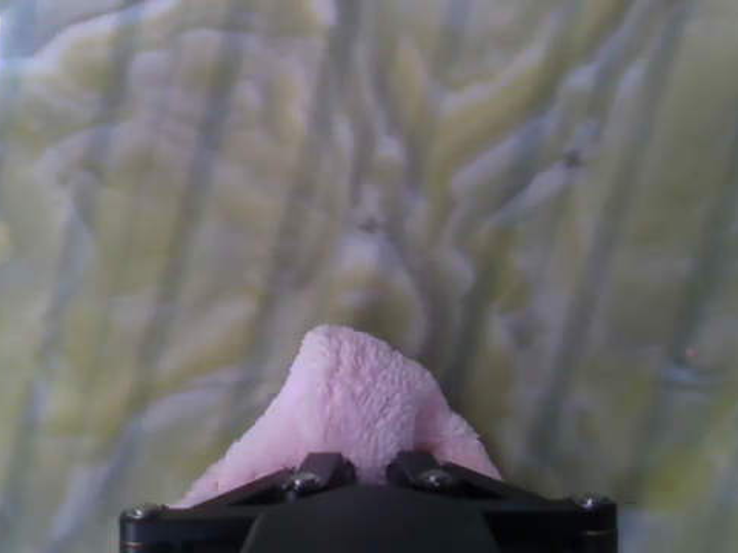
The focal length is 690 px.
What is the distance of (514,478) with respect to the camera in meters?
0.28

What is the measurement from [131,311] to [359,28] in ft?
0.46

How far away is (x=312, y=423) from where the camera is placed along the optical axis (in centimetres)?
17.6

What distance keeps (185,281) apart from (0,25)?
118mm

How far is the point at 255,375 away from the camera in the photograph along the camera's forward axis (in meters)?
0.28

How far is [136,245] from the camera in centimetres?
27.3

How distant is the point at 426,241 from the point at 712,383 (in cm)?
12.6

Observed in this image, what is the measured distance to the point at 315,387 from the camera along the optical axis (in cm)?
18.3

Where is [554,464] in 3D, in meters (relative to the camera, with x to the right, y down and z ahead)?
(0.074, 0.075, 0.278)

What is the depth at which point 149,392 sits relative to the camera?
27.9cm

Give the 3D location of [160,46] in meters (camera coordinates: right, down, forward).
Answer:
(-0.079, -0.087, 0.264)

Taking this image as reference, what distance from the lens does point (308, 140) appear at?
267 millimetres

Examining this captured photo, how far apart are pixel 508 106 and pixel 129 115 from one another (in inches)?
5.68

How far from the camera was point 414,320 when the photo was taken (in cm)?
27.3

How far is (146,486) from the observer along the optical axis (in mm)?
283

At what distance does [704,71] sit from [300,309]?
0.18 metres

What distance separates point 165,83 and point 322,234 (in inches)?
3.23

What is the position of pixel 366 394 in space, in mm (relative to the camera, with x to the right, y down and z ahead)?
(-1, 31, 182)
